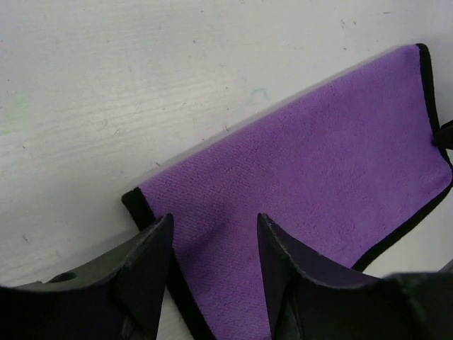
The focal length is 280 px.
The lateral move that lines the hand up with the purple towel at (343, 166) is 3.9 inches right.
In the gripper's forward direction, the gap from the tips to the purple towel measures 2.8 inches.
